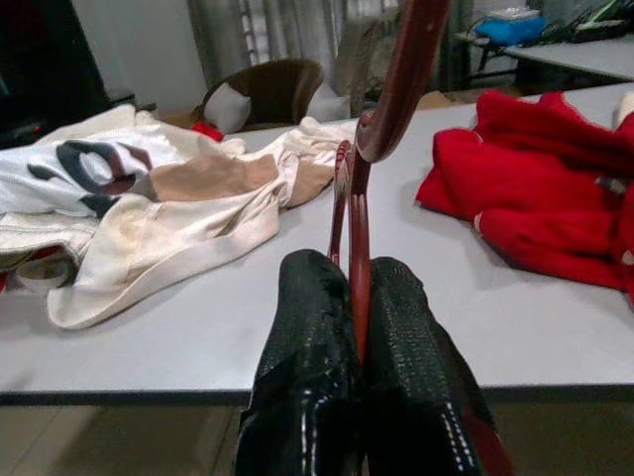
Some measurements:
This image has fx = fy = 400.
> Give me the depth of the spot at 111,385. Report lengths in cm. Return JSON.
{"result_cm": 28.7}
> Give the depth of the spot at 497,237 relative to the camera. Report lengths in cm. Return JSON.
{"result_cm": 34.7}
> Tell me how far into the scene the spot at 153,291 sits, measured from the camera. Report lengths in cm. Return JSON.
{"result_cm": 37.8}
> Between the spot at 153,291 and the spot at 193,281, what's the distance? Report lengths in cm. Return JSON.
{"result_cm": 3.7}
